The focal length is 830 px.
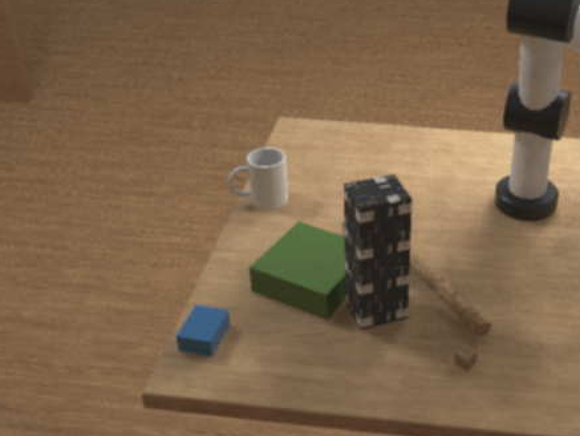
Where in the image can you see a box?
(303,270)

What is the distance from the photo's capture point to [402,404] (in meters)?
1.100

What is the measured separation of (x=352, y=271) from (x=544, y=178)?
431mm

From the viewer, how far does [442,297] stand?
125.0 centimetres

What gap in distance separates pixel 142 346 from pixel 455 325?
155.3cm

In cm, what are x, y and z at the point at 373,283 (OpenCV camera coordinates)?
(11.9, 9.4, 117.8)

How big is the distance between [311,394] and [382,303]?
17.2 centimetres

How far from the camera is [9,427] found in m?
2.368

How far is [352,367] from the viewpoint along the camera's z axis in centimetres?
116.2

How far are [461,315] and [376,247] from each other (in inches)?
7.20

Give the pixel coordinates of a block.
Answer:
[465,358]

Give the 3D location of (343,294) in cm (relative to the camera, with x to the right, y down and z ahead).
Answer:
(8.1, 11.6, 126.6)

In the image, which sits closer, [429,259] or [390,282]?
[390,282]

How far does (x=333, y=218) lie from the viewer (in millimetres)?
1459

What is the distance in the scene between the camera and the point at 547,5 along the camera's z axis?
117.2 centimetres

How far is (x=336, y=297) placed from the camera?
4.094 ft

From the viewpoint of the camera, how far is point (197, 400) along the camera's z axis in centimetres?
113.6

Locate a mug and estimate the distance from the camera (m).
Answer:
[264,178], 1.455 m
